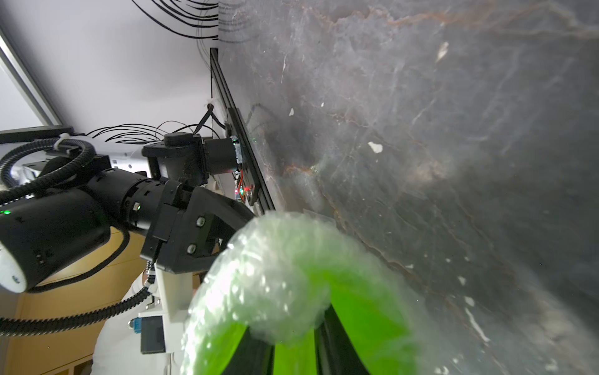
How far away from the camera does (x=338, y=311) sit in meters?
0.078

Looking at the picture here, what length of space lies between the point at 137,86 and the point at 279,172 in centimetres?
52.1

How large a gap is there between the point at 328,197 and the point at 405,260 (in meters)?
0.079

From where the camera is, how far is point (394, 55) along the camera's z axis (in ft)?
0.378

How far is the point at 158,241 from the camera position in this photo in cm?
15.8

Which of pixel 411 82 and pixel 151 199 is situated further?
pixel 151 199

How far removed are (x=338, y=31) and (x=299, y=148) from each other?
103 millimetres

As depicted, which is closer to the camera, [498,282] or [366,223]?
[498,282]

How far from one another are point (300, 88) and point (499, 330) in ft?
0.666

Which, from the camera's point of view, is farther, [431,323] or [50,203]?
[50,203]

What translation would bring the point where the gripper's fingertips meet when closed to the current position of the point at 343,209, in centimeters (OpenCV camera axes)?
(4.1, -3.3, 7.9)

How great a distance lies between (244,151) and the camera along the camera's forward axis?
38.9 centimetres

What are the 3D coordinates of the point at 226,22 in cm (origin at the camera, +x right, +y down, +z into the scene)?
(-12.8, -29.3, 39.9)

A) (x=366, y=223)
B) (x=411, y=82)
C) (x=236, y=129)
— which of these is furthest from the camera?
(x=236, y=129)

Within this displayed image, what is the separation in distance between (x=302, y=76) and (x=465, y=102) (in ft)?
0.467

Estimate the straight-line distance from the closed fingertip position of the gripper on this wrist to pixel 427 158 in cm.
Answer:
9.5

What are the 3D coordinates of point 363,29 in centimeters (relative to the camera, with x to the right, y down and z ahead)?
(4.4, -9.1, 13.0)

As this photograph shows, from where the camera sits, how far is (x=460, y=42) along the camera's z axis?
3.50 inches

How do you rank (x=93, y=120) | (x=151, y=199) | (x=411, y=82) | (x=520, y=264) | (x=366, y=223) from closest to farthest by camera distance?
1. (x=520, y=264)
2. (x=411, y=82)
3. (x=366, y=223)
4. (x=151, y=199)
5. (x=93, y=120)

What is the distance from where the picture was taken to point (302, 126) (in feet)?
0.697

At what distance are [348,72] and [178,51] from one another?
561mm

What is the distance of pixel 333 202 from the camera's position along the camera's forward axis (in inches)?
7.23

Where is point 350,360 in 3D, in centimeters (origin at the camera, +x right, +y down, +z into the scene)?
(1.6, 4.6, 6.0)

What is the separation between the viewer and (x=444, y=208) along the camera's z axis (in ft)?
0.342

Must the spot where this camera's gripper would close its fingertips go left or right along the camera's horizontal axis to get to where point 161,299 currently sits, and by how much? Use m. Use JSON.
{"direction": "left", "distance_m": 0.110}

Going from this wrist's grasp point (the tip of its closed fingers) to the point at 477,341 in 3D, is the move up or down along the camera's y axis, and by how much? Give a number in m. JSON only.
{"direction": "down", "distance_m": 0.018}

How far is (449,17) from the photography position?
90 mm
